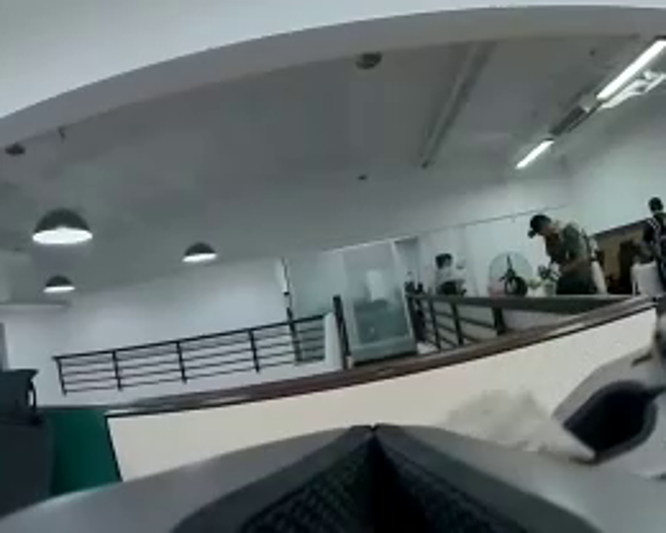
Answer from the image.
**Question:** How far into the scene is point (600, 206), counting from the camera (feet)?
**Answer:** 15.1 feet from the camera.

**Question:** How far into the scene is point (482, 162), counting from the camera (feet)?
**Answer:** 16.1 feet from the camera.

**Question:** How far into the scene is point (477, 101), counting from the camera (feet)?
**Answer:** 12.5 feet from the camera.

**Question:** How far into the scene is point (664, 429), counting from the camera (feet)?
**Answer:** 0.5 feet from the camera.

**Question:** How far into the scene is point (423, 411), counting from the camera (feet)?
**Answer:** 3.4 feet from the camera.

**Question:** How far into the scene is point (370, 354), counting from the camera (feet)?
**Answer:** 18.3 feet from the camera.

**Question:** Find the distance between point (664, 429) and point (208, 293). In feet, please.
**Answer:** Close to 20.5 feet.

